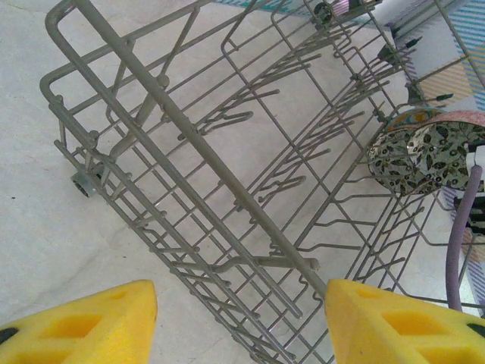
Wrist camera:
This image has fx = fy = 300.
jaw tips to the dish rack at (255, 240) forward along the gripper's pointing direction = 0.234 meters.
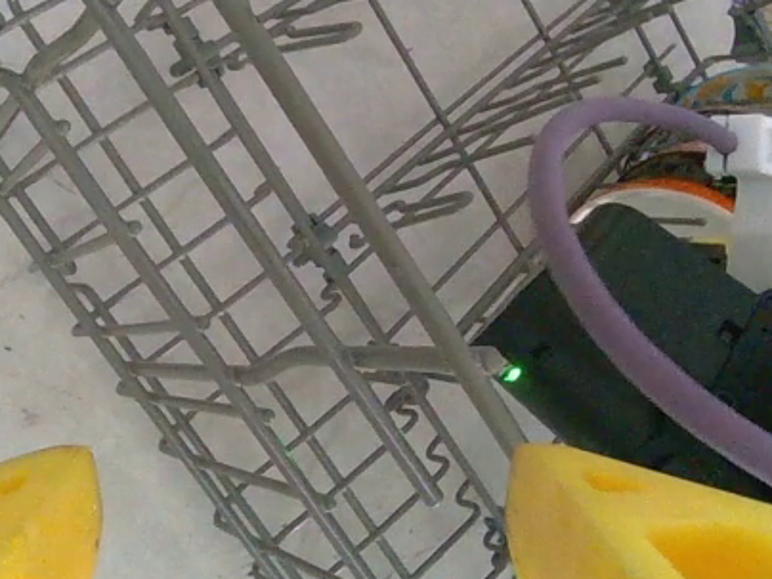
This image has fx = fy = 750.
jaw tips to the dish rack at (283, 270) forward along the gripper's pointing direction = 0.060 meters.
